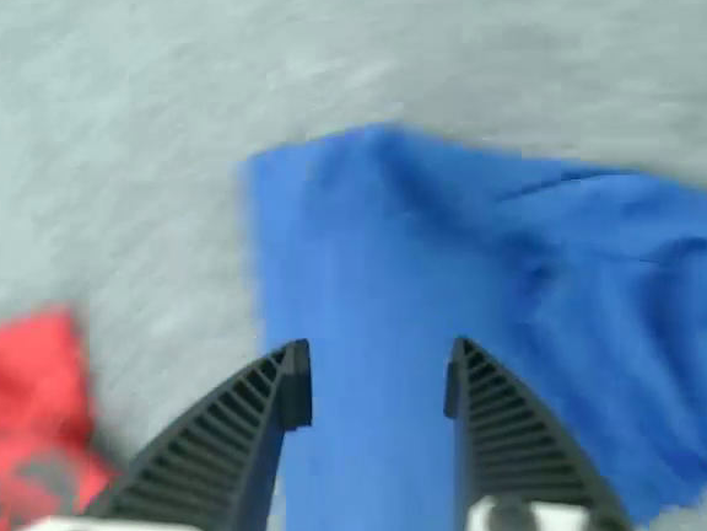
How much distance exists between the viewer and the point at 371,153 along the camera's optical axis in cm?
30.6

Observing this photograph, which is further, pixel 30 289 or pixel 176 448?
pixel 30 289

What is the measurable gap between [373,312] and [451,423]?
66 millimetres

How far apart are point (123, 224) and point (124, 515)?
25.8cm

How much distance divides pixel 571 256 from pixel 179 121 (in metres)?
0.23

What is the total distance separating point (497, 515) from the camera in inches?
3.01

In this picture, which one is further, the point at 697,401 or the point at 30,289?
the point at 30,289

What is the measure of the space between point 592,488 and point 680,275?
22.2cm

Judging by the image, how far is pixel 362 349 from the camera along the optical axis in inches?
11.19

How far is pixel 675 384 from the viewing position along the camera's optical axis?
0.26 meters

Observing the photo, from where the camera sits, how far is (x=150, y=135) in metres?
0.32

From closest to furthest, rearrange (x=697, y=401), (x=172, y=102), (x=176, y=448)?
(x=176, y=448) → (x=697, y=401) → (x=172, y=102)

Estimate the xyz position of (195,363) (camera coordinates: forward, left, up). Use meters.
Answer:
(0.290, 0.083, -0.051)

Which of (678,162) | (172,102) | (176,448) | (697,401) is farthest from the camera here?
(172,102)

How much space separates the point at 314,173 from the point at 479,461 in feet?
0.78

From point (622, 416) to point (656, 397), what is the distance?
0.056ft

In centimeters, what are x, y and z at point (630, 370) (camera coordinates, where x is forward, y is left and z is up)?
(26.5, -13.0, -4.9)

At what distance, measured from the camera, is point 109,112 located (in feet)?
1.08

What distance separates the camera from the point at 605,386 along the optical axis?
266 millimetres

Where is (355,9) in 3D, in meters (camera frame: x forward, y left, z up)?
(0.329, -0.001, 0.152)

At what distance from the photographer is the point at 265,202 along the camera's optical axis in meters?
0.31

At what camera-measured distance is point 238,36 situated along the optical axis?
332mm

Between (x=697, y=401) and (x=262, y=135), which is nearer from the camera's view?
(x=697, y=401)
